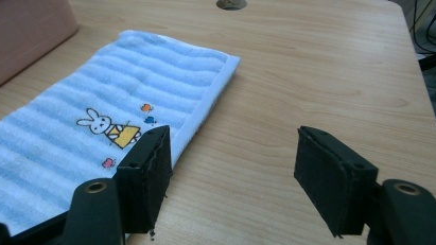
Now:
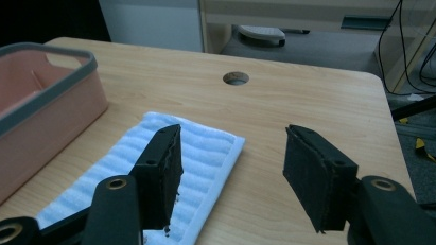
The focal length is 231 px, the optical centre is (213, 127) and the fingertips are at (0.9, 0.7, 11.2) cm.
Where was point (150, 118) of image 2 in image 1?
[126, 36]
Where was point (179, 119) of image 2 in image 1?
[162, 37]
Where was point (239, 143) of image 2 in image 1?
[232, 62]
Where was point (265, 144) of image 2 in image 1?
[264, 69]
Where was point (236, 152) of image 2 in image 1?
[228, 71]
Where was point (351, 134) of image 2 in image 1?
[364, 60]
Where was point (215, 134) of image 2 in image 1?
[204, 52]
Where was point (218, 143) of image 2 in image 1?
[207, 62]
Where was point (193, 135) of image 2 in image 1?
[178, 55]
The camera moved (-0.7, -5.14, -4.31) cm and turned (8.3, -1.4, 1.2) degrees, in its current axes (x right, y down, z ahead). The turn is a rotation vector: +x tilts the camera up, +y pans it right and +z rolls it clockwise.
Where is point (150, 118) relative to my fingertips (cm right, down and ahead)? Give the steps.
Same point in image 1: (126, 36)
Lens distortion: small
Corrected for the turn = (126, 36) rotated by (-8.3, 1.4, -1.2) degrees = (135, 75)
Disparity in y = 75 - 118 = -43 px
Pixels from centre = 75 - 127 = -52 px
Depth = (focal length * move down - pixels from centre * move ahead) / disparity = (231 * (-5.14) - (-52) * (-4.31)) / (-43) = (-1187.34 - 224.12) / (-43) = -1411.46 / (-43) = 32.8 cm
Right of the camera ≈ -9.1 cm
Down from the camera ≈ -1.2 cm
From the fingertips = (right, down, depth) - fingertips = (-9.1, -1.2, 32.8) - (0.9, 0.7, 11.2) = (-10.0, -1.9, 21.6) cm
If I closed now, would that point be between the fingertips? no
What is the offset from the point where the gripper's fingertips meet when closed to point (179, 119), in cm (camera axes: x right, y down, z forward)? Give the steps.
Same point in image 1: (162, 37)
Lens distortion: small
Corrected for the turn = (162, 37) rotated by (-8.3, 1.4, -1.2) degrees = (169, 75)
Disparity in y = 75 - 119 = -44 px
Pixels from centre = 75 - 127 = -52 px
Depth = (focal length * move down - pixels from centre * move ahead) / disparity = (231 * (-5.14) - (-52) * (-4.31)) / (-44) = (-1187.34 - 224.12) / (-44) = -1411.46 / (-44) = 32.1 cm
Right of the camera = (x - centre x) * depth / focal length = (179 - 213) * 32.1 / 231 = -4.7 cm
Down from the camera = (y - centre y) * depth / focal length = (119 - 127) * 32.1 / 231 = -1.1 cm
From the fingertips = (right, down, depth) - fingertips = (-4.7, -1.1, 32.1) - (0.9, 0.7, 11.2) = (-5.6, -1.8, 20.9) cm
If I closed now, would that point be between the fingertips? no
